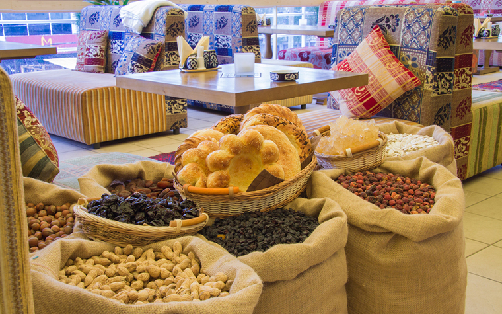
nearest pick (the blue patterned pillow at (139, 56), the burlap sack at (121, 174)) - The burlap sack.
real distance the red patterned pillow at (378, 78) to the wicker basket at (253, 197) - 1.64 metres.
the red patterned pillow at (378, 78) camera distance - 3.45 metres.
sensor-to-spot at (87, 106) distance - 4.35 metres.
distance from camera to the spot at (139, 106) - 4.69 metres.
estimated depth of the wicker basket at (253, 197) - 2.05 metres.
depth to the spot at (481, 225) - 3.07 metres.
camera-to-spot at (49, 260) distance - 1.78 metres.
